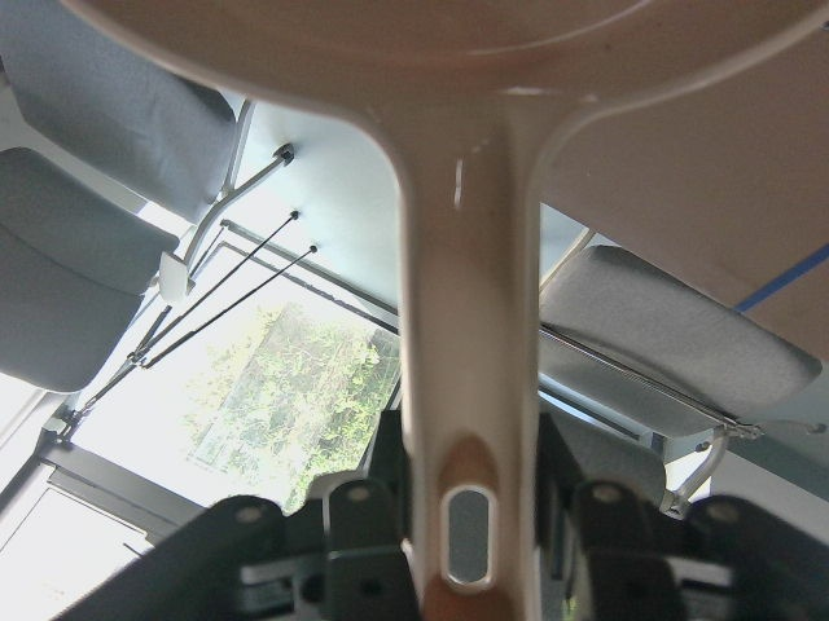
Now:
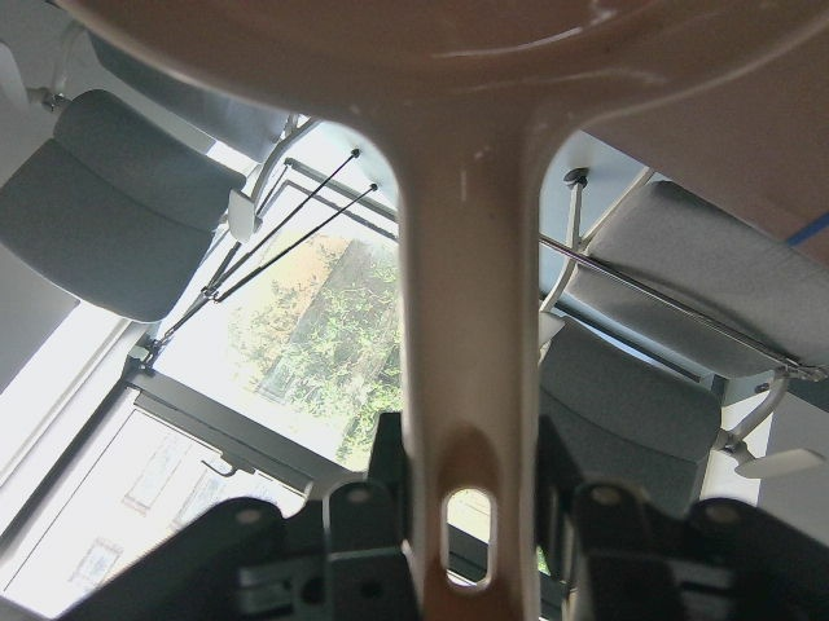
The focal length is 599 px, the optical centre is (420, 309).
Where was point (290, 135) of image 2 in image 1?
[227, 196]
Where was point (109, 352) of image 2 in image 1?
[22, 425]
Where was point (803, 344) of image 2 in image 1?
[740, 403]
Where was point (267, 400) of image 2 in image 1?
[198, 470]
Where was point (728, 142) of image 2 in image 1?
[677, 211]
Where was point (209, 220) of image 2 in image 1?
[137, 283]
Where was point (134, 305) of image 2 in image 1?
[52, 374]
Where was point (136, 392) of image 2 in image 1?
[51, 469]
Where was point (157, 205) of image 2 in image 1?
[81, 266]
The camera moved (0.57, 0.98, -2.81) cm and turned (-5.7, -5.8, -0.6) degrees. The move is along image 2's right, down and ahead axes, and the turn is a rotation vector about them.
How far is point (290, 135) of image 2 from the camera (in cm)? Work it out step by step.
Same point in image 1: (227, 196)
Lens distortion: small
With the camera's turn undone = (227, 196) rotated by (5.7, 5.8, 0.6) degrees = (290, 135)
Disparity in x = 290 - 290 = 0 px, too small to triangulate
Depth: about 141.1 cm
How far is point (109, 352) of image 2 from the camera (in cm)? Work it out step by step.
Same point in image 1: (22, 425)
Lens distortion: small
With the camera's turn undone = (22, 425) rotated by (5.7, 5.8, 0.6) degrees = (108, 356)
Disparity in y = 356 - 352 = 4 px, too small to triangulate
Depth: about 181.3 cm
